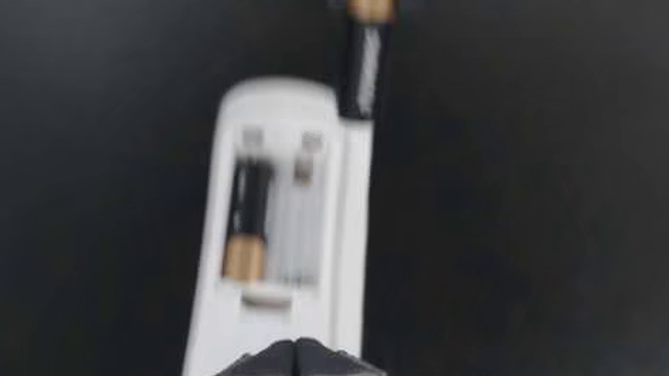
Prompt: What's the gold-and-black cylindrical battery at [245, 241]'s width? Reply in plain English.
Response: The gold-and-black cylindrical battery at [245, 241] is approximately 0.011 meters in width.

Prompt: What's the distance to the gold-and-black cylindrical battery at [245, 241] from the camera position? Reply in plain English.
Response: The camera sees the gold-and-black cylindrical battery at [245, 241] at a depth of 0.282 meters.

